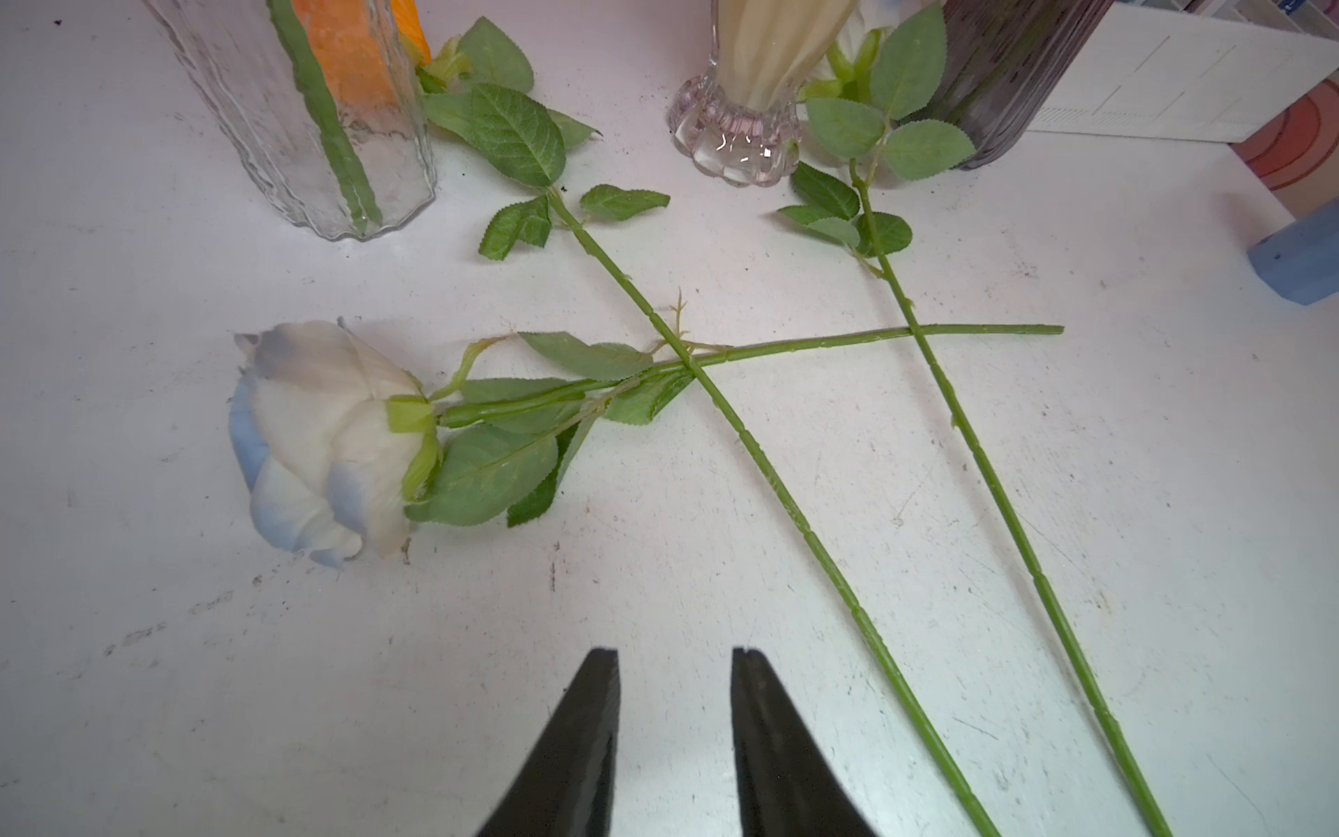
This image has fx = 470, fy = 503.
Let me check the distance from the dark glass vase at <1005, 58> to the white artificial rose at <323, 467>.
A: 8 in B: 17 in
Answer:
B
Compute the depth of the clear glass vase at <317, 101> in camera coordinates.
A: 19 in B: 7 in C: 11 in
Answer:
B
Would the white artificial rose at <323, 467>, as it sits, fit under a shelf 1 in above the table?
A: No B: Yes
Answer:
A
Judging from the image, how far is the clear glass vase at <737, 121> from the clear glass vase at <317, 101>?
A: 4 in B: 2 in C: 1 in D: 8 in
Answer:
D
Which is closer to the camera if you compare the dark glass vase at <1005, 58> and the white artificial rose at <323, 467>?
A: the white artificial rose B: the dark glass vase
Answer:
A
